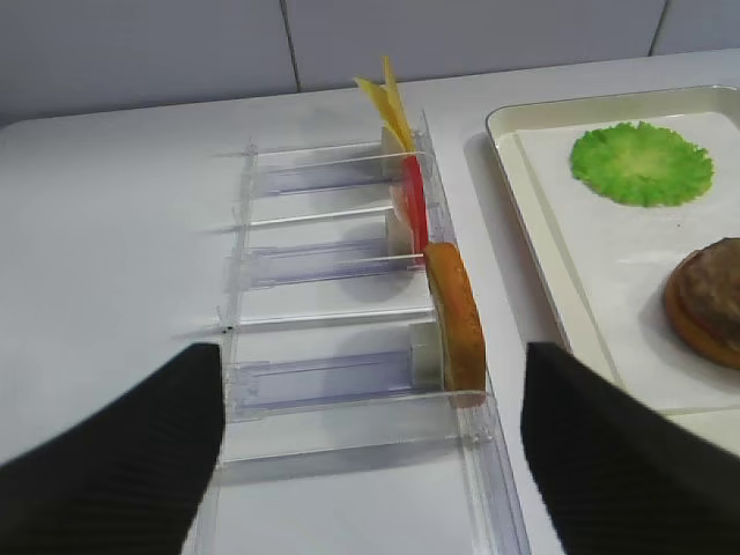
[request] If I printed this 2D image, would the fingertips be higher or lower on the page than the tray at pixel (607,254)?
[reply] In the 2D image, the fingertips appear lower than the tray at pixel (607,254).
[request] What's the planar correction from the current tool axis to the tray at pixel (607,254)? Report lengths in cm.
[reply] To line the gripper up with the tray at pixel (607,254) in its own frame, it should move 18.3 cm right and 9.2 cm down.
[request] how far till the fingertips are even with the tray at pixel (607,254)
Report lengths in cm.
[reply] Measured along the approach axis, the fingertips are short of the tray at pixel (607,254) by 30.2 cm.
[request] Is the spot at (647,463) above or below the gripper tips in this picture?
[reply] In the picture, the spot at (647,463) is below the gripper tips.
